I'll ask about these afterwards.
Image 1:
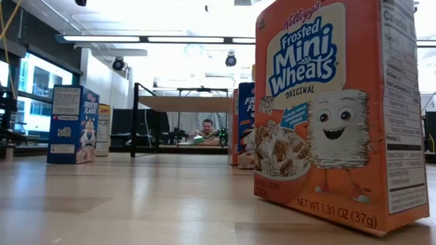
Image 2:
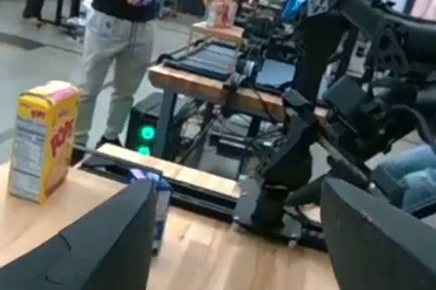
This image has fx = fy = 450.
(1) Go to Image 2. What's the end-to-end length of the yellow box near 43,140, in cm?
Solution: 13.5 cm
